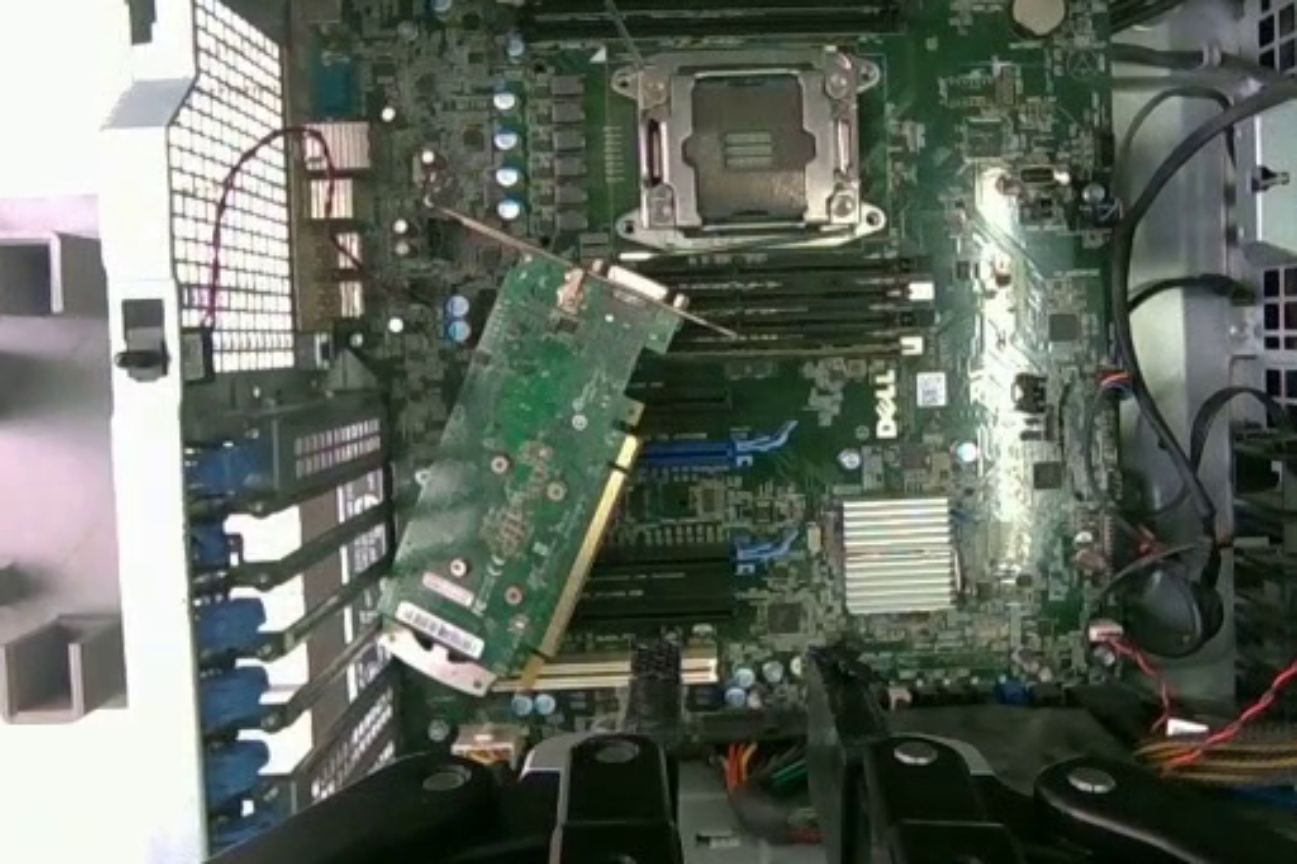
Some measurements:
[request] I'm about to grab the gpu. How wide is it? No need to be exact.
[reply] 66 millimetres
[request] From this vantage point, how far off is the motherboard? No need to be exact.
[reply] 389 millimetres
[request] Estimate the physical length of the gpu from the picture. No need to be exact.
[reply] 147 millimetres
